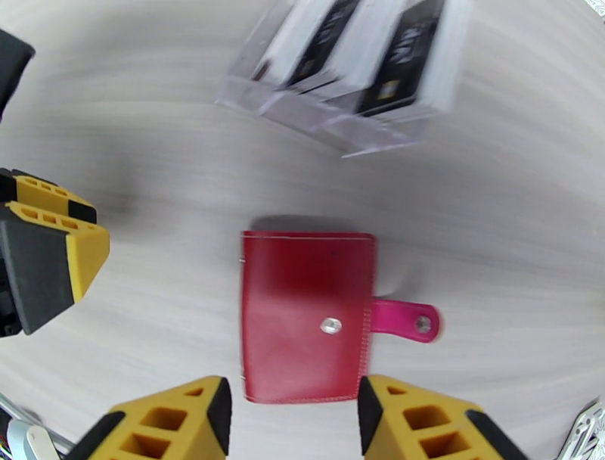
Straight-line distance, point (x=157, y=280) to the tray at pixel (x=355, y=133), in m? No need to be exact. My estimate is 0.16m.
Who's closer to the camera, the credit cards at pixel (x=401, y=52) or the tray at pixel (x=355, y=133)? The credit cards is nearer.
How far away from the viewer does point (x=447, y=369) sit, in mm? Maybe 193mm.
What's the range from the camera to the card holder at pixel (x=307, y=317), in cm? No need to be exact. Estimated at 17cm.
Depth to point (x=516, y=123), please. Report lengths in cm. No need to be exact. Depth: 19cm.
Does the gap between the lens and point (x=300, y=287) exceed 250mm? No.
